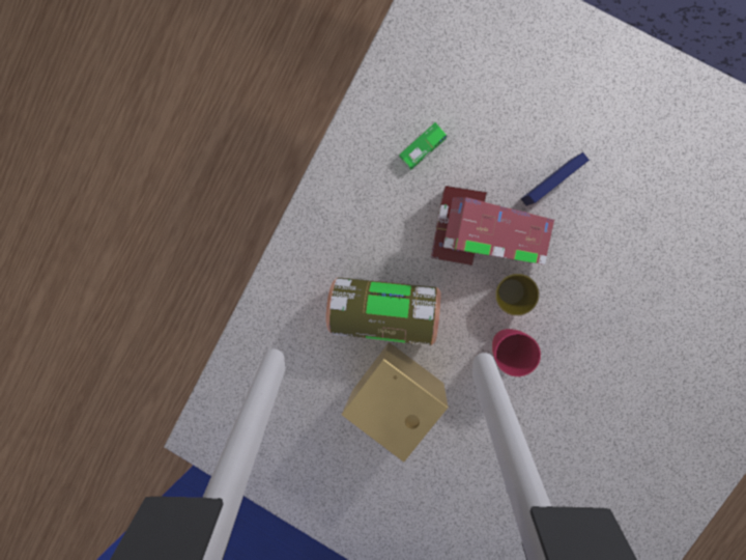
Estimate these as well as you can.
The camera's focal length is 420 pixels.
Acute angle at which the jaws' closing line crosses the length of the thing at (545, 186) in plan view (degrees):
40
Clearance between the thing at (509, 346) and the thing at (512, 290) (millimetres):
15
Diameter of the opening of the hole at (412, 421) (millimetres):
16
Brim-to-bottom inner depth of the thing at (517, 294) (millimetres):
30
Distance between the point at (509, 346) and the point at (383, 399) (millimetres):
166
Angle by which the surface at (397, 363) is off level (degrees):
89
